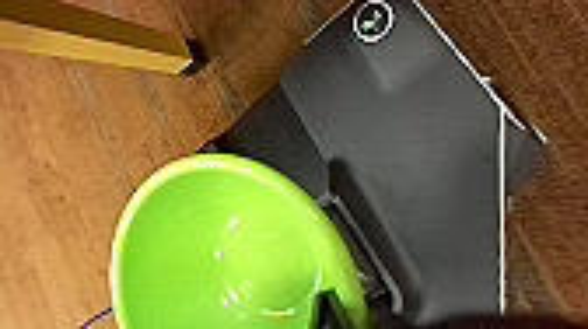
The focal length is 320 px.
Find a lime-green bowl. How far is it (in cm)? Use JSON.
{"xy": [232, 246], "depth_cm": 16.4}
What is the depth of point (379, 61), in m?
0.43
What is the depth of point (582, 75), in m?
0.54
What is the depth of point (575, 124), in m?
0.55
